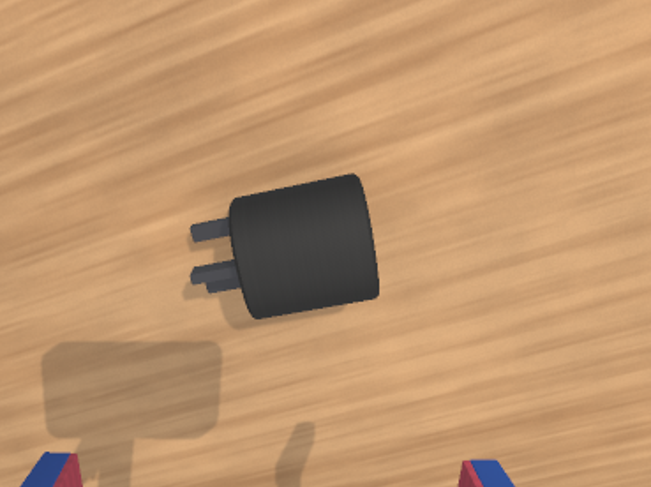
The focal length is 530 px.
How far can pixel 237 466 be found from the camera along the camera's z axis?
9.90 inches

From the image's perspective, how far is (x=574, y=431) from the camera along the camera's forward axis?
25.5cm

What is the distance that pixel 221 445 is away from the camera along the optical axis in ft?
0.809

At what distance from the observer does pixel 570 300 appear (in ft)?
0.763

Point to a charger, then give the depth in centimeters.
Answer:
(295,247), 17.2 centimeters

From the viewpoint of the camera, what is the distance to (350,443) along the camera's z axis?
9.86 inches

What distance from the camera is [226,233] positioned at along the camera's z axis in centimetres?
19.8

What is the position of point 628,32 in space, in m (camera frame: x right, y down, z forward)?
(0.100, -0.070, 0.201)

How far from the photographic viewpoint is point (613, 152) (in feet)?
0.701

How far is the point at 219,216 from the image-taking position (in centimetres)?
21.0
